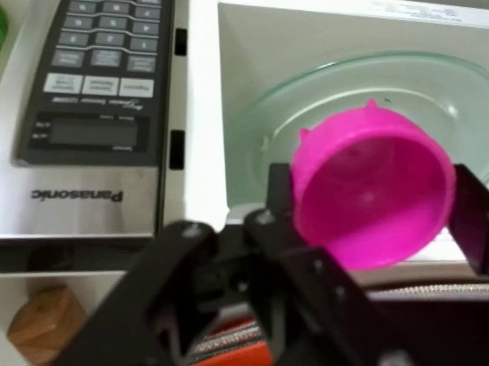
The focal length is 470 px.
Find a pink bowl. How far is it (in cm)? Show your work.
Position in the image: (372, 168)
Edge pixels: (334, 114), (404, 258)
Size in the image = √((404 - 334)² + (258 - 114)²) = 160 px
True size ≈ 5.9 cm
Depth = focal length · true size / size in the image = 470 · 5.9 / 160 = 17.3 cm
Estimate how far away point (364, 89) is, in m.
0.488
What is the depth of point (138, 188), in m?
0.225
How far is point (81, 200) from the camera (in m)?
0.216
